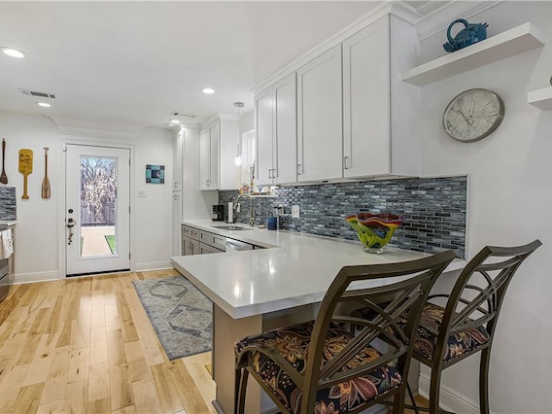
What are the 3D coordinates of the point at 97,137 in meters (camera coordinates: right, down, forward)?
(-2.78, -1.08, 4.66)

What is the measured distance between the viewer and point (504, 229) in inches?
63.8

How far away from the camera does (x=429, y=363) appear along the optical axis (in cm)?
125

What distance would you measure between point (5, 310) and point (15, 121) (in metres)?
2.56

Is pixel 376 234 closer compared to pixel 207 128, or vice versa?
pixel 376 234

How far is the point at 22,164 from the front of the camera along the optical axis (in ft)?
13.6

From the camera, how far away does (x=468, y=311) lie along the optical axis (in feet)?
4.09

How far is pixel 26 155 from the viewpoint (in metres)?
4.16

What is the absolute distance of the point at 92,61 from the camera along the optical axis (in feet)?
8.26

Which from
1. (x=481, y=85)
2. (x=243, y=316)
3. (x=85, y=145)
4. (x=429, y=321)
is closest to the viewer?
(x=243, y=316)

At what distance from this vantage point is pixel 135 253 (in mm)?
4939

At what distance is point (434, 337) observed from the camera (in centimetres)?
129

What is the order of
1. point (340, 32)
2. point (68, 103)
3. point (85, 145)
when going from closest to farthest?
1. point (340, 32)
2. point (68, 103)
3. point (85, 145)

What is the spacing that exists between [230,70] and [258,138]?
0.69 meters

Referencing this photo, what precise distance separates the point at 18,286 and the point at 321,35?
485cm

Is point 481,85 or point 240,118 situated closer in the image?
point 481,85

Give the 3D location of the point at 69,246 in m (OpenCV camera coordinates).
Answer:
(-3.12, 0.59, 4.50)

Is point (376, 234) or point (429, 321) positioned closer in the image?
point (429, 321)

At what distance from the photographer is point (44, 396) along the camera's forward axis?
5.96ft

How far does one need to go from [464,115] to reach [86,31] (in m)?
2.48

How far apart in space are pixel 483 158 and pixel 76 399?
2.73 metres

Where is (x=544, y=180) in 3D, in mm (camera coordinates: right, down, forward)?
(1261, -126, 1484)

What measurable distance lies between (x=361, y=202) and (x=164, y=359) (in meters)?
1.93
